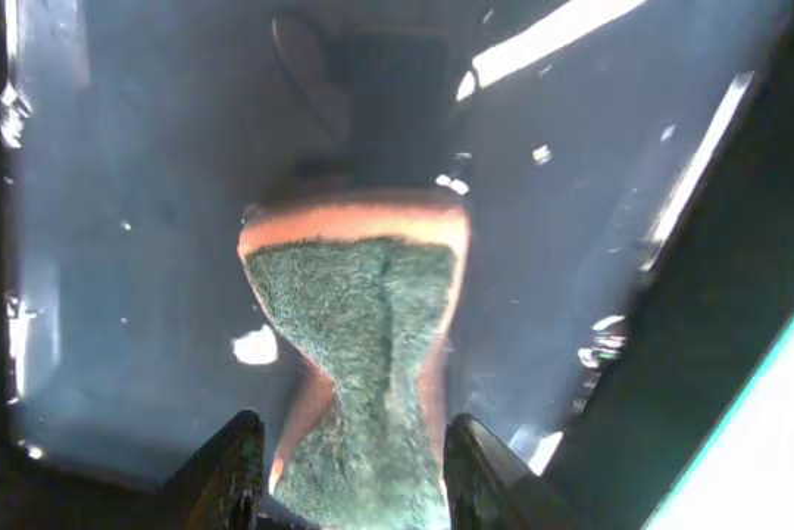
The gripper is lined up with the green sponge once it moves 0.0 cm right and 2.1 cm up.
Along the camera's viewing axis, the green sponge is 10.4 cm out.
